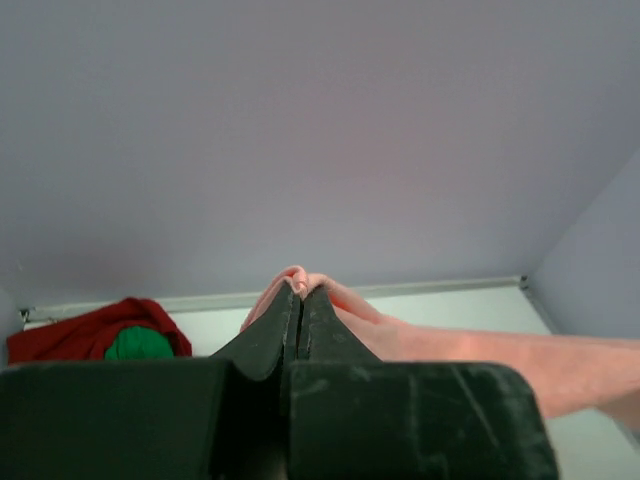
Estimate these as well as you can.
Q: Find the distance between pixel (151, 177) and the camera. No need to be exact.
A: 60 centimeters
Q: Is pixel (336, 65) more in the foreground than pixel (201, 252)? Answer yes or no.
A: yes
Q: Which is further off, pixel (197, 18) or pixel (35, 315)?
A: pixel (35, 315)
Q: Is it pixel (145, 242) or pixel (312, 35) that's closer to the camera?
A: pixel (312, 35)
Q: Say how far pixel (197, 18) is from pixel (151, 177). No need to be exact.
A: 25 centimeters
Q: I want to know how far pixel (145, 242) is from pixel (312, 35). No need to be exact.
A: 44 centimeters
Q: In three-dimensional space, how far apart are pixel (336, 65) and pixel (201, 252)? No need to be exact.
A: 41 centimeters
